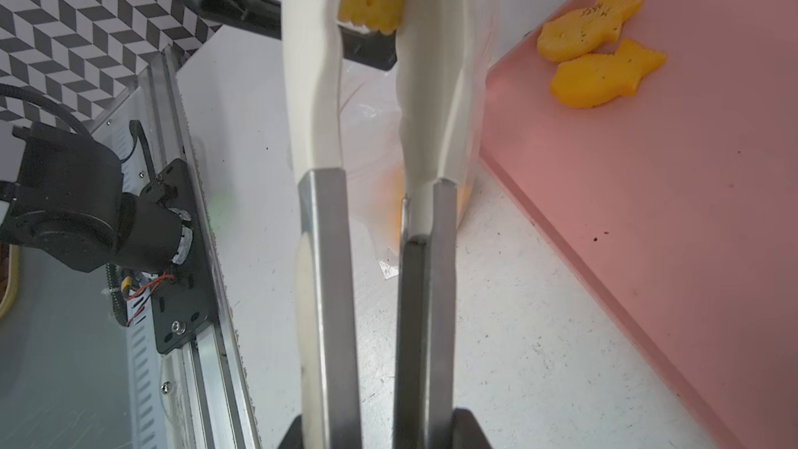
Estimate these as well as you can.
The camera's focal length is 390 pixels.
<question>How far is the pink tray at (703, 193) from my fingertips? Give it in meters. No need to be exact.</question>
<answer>0.23 m.</answer>
